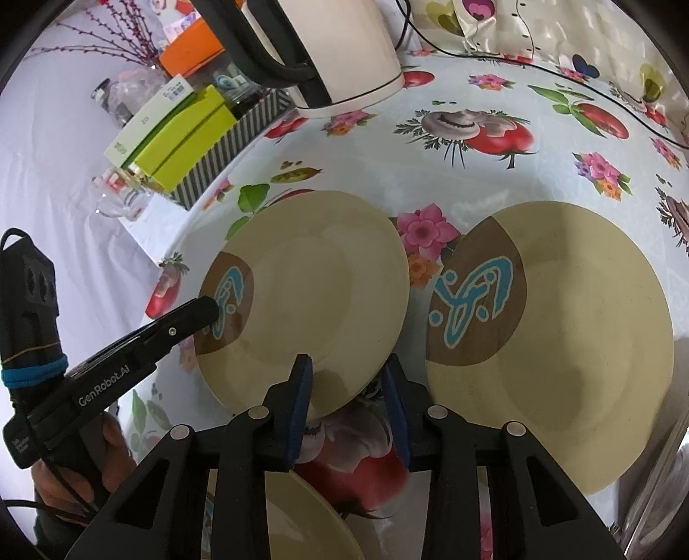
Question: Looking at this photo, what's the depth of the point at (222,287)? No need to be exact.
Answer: Around 0.18 m.

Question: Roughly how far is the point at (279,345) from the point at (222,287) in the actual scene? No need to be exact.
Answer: Around 0.07 m.

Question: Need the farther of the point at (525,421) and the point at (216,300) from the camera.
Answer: The point at (216,300).

